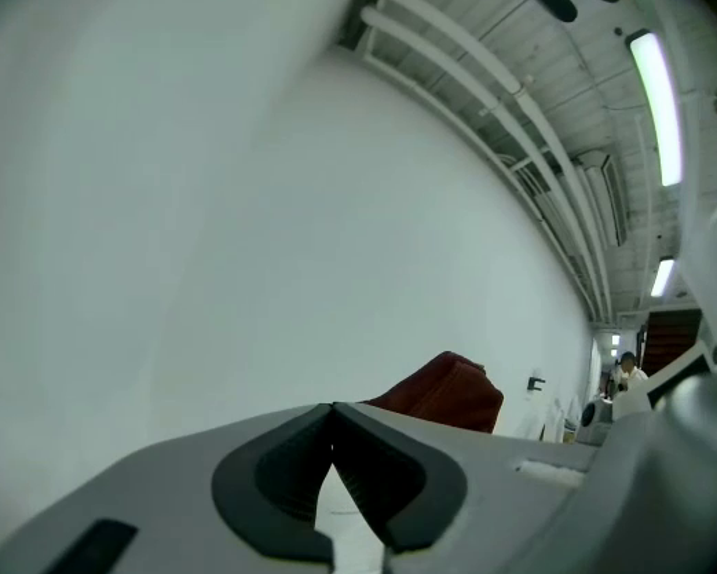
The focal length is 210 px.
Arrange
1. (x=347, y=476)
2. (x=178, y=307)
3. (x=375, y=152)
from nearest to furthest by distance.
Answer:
(x=347, y=476) < (x=178, y=307) < (x=375, y=152)

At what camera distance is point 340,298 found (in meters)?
0.663

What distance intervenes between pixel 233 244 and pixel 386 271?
50.8 centimetres

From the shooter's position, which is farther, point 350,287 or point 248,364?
point 350,287

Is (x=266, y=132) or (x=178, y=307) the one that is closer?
(x=178, y=307)

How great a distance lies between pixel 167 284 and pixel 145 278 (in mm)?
92

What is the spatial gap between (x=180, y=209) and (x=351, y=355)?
2.059ft

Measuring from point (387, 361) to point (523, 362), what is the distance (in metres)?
1.111

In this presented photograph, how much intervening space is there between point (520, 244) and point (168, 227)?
171.6cm

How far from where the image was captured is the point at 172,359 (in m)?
0.427

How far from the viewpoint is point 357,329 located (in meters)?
0.679

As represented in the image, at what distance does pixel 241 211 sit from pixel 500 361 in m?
1.397

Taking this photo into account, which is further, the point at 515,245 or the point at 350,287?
the point at 515,245

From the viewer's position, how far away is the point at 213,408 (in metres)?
0.465

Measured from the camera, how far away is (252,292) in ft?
1.805

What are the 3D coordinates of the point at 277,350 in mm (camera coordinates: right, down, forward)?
(-238, 188, 567)

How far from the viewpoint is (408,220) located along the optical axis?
801mm

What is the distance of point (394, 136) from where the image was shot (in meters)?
0.818

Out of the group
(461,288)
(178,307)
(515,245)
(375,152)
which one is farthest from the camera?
(515,245)

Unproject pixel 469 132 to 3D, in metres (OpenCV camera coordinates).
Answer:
(0.655, -0.883, 0.991)

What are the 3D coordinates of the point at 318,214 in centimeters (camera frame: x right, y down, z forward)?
(-12.7, -24.0, 65.1)

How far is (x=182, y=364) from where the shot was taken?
0.439 meters

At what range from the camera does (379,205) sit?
2.465 feet
